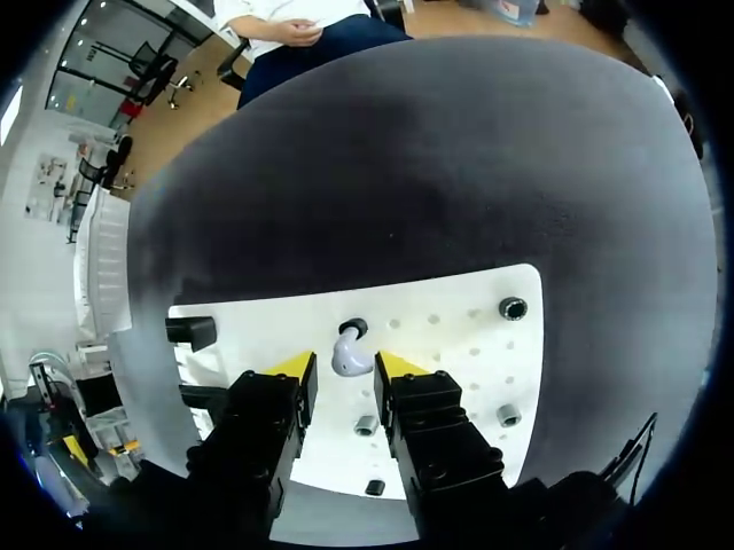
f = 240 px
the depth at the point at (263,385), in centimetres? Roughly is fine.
Looks like 8 cm.
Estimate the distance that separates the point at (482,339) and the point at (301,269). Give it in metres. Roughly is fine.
About 0.11 m.
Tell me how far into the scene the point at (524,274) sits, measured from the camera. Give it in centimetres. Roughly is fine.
Depth: 10 cm.
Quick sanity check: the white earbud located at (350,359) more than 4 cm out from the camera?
yep
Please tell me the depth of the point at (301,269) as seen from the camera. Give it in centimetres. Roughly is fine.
15 cm, roughly.
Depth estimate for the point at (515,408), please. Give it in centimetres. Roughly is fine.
It's 9 cm away.
